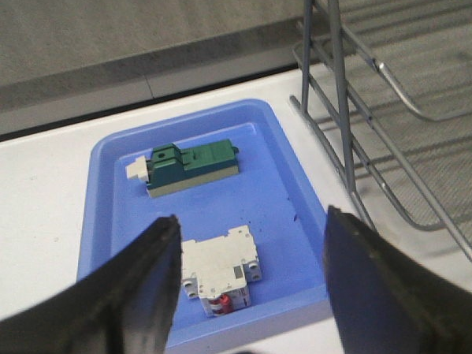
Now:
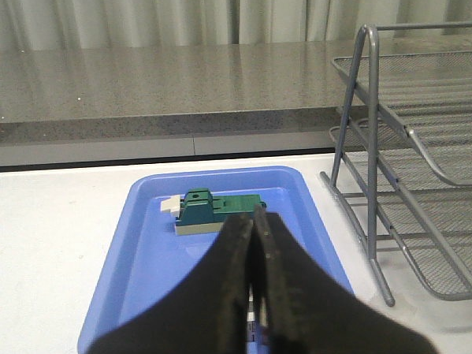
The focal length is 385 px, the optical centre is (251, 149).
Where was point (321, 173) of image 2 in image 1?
[291, 98]
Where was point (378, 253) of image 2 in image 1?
[357, 182]
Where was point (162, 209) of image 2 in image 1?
[129, 175]
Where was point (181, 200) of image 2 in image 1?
[147, 161]
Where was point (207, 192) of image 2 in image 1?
[173, 148]
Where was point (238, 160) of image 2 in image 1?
[201, 95]
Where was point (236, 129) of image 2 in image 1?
[191, 62]
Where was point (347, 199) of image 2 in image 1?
[320, 126]
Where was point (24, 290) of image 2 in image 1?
[6, 288]
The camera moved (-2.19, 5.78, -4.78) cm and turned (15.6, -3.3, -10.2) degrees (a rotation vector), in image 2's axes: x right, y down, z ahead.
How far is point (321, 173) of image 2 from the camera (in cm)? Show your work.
Match in image 1: (291, 98)
Lens distortion: small
With the camera's turn undone = (291, 98) rotated by (-15.6, 3.3, 10.2) degrees = (313, 213)
Parallax in y = 213 - 173 = 40 px
Pixels from centre = 213 - 149 = 64 px
Depth = (focal length * move down - pixels from centre * move ahead) / parallax = (385 * 5.78 - 64 * (-4.78)) / 40 = (2225.3 - (-305.92)) / 40 = 2531.22 / 40 = 63.3 cm
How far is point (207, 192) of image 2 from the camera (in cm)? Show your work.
Match in image 1: (173, 148)
Lens distortion: small
With the camera's turn undone = (173, 148) rotated by (-15.6, 3.3, 10.2) degrees = (186, 242)
Parallax in y = 242 - 192 = 50 px
Pixels from centre = 242 - 149 = 93 px
Depth = (focal length * move down - pixels from centre * move ahead) / parallax = (385 * 5.78 - 93 * (-4.78)) / 50 = (2225.3 - (-444.54)) / 50 = 2669.84 / 50 = 53.4 cm
